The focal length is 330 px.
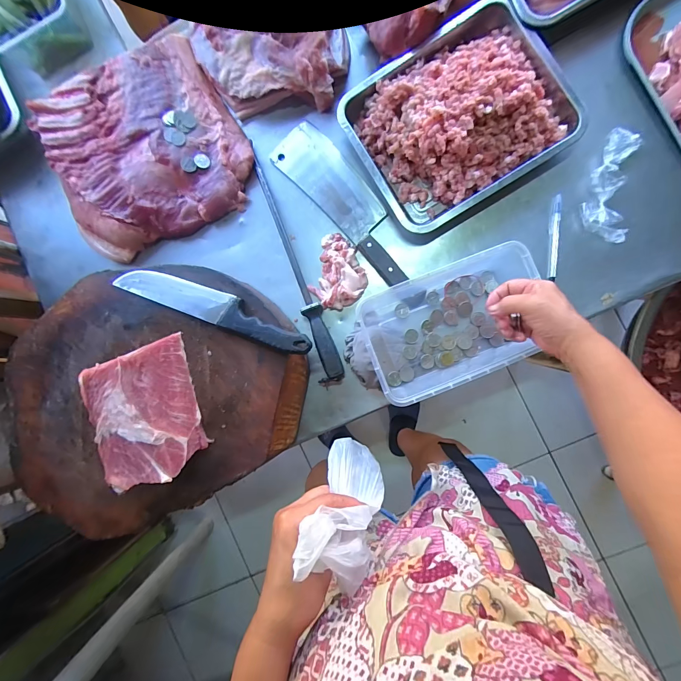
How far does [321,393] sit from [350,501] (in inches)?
10.42

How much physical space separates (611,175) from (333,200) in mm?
421

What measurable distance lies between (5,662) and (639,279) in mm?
1466

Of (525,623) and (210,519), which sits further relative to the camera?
(210,519)

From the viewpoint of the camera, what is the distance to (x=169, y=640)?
1348 mm

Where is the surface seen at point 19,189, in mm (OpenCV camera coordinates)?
(-607, -286, 624)

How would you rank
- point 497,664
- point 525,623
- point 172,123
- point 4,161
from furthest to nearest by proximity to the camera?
point 4,161 → point 172,123 → point 525,623 → point 497,664

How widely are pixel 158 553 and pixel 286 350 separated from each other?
1.150 metres

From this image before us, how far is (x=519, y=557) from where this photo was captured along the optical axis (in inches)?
12.65

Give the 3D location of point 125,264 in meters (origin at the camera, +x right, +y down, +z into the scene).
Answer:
(-0.392, -0.138, 0.602)

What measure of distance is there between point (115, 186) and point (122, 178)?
18 mm

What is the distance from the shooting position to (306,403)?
57.8 centimetres

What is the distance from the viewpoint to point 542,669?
16.9cm

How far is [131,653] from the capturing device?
1257 millimetres

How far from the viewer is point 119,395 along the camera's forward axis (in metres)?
0.428

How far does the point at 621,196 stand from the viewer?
0.514m

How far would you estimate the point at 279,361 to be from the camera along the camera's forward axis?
475 millimetres

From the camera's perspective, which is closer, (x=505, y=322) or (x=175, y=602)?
(x=505, y=322)

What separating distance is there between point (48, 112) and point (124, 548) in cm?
117.3

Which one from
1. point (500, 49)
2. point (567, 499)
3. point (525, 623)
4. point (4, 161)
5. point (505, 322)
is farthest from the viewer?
point (567, 499)

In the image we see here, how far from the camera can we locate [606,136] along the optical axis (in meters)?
0.503

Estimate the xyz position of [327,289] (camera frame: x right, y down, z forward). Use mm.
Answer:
(-22, -86, 555)

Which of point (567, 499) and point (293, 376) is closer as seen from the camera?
point (293, 376)
